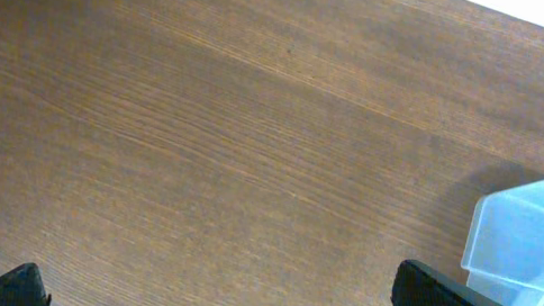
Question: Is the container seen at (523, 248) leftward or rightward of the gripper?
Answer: Looks like right.

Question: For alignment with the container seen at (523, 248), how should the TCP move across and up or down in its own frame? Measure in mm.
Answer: Move the gripper 253 mm to the right and 135 mm down.

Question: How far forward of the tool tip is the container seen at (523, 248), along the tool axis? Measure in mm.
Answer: Approximately 169 mm.

